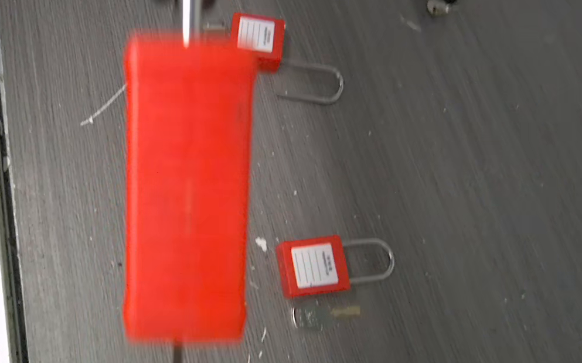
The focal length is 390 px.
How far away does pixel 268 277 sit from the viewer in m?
0.31

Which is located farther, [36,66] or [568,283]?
[568,283]

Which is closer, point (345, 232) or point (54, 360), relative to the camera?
point (54, 360)

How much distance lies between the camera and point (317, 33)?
39.4cm

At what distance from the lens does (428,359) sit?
0.33m

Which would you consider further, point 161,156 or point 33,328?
point 33,328

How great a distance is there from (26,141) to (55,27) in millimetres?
108

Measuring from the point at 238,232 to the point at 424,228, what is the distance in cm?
31.8

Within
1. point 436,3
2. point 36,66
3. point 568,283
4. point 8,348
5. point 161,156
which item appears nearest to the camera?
point 161,156

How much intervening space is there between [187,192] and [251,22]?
323 mm

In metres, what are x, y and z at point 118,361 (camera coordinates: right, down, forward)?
(-0.124, 0.124, 0.260)

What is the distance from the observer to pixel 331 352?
307mm

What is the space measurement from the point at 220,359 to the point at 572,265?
28.7cm

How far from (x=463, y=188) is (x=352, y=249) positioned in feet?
0.35

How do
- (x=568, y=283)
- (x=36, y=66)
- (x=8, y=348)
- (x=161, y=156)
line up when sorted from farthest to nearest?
(x=568, y=283) > (x=36, y=66) > (x=8, y=348) > (x=161, y=156)

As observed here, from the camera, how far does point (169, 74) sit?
0.06 metres

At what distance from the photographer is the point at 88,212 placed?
28.6 cm

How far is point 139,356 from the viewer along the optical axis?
0.27 m

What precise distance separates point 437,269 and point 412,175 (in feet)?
0.24

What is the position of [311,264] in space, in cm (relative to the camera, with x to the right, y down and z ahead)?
(1.2, 5.8, 30.3)

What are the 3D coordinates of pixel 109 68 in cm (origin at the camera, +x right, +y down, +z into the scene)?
(-16.0, -9.6, 33.0)

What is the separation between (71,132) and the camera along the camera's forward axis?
0.30m

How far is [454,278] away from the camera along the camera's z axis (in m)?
0.35
